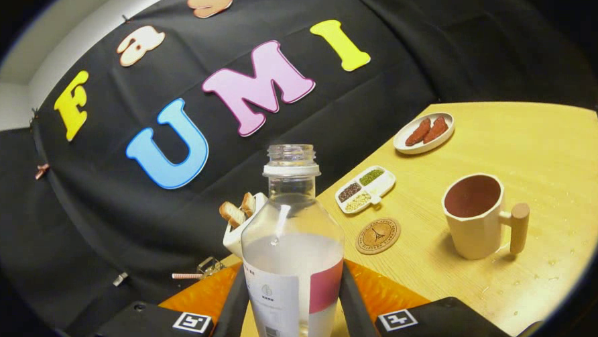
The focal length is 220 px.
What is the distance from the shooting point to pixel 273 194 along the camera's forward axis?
0.124 metres

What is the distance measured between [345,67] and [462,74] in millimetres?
627

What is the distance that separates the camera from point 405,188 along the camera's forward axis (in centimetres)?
48.5

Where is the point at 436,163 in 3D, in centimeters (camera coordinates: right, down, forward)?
(34.9, -1.7, 48.3)

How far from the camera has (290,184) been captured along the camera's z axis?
119 millimetres

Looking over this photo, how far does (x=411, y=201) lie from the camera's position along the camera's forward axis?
1.412ft

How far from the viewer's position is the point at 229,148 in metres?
0.756

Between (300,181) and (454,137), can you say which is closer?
(300,181)

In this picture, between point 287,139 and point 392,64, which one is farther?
point 392,64

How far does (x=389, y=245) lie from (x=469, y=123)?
0.504 metres

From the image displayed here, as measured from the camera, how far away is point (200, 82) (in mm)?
717

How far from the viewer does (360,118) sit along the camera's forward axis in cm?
86.6

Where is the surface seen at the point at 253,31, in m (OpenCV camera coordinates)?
(-0.188, -0.663, 0.745)

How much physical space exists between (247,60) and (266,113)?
26.8 cm

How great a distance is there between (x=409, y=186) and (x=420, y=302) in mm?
454

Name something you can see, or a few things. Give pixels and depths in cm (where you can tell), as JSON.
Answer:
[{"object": "round brown coaster", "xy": [378, 235], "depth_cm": 39.4}, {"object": "white plate", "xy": [425, 133], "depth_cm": 60.9}, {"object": "wooden table", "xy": [539, 273]}, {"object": "cream cup", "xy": [475, 216]}, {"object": "white holder", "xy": [241, 225]}, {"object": "small white divided dish", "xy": [366, 189], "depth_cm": 55.7}]

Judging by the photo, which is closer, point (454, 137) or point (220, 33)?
point (454, 137)

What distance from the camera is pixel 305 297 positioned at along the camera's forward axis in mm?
100
